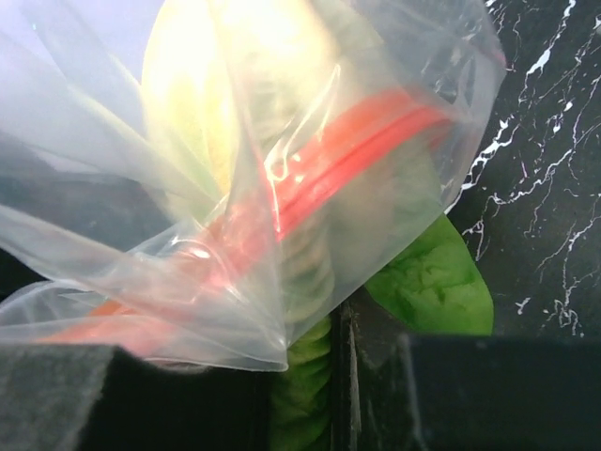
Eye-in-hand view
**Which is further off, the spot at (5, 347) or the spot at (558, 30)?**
The spot at (558, 30)

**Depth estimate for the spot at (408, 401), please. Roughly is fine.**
~0.03 meters

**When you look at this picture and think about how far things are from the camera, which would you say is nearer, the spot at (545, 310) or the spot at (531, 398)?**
The spot at (531, 398)

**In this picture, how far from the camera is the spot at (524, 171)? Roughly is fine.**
~0.36 meters

